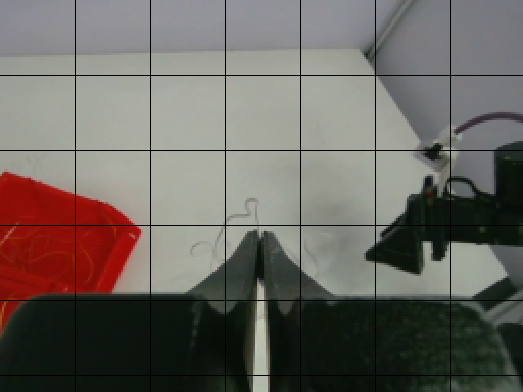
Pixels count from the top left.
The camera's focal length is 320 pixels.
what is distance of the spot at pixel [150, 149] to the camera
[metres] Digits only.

0.570

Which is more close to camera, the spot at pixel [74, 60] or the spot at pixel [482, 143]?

spot at pixel [74, 60]

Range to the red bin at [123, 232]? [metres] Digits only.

0.445

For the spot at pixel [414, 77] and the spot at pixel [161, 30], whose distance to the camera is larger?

spot at pixel [414, 77]

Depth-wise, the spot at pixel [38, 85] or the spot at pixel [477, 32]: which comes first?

spot at pixel [38, 85]

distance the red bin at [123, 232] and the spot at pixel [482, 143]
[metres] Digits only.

0.783

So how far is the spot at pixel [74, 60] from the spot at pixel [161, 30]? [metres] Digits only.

0.178

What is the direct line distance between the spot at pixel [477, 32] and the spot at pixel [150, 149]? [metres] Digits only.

0.737

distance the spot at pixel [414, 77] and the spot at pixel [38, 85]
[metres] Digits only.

0.860

